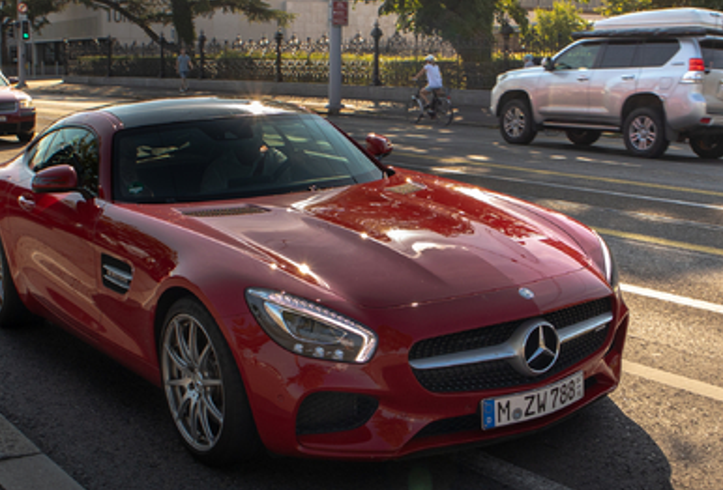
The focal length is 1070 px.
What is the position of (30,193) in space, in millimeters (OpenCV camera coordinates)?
(-1808, -282, 5746)

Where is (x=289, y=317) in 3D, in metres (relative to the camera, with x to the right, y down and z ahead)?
(-0.25, 0.25, 3.74)

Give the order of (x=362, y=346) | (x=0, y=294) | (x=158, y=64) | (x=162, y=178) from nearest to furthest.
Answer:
1. (x=362, y=346)
2. (x=162, y=178)
3. (x=0, y=294)
4. (x=158, y=64)

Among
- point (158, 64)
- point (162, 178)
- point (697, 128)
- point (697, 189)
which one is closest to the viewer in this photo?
point (162, 178)

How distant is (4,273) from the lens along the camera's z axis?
6.12 meters

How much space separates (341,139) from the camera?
585cm

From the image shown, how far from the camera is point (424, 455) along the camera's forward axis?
377cm

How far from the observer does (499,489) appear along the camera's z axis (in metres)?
4.00

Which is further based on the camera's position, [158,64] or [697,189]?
[158,64]

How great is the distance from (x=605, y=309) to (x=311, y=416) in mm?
1325

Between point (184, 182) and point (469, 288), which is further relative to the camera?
point (184, 182)

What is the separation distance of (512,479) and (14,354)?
10.0 feet

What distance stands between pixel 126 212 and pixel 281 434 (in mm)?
1540

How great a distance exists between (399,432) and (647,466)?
110 cm

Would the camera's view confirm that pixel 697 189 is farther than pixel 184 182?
Yes

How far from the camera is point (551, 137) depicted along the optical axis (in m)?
21.8

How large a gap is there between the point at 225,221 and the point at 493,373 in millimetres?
1389

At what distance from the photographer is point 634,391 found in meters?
5.07

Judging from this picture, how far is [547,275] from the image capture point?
415 cm

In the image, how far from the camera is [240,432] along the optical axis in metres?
3.97

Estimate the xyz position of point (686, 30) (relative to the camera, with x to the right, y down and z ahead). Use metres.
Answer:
(4.98, -3.30, 16.88)

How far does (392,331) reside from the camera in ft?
12.1

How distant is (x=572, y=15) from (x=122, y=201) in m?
57.9
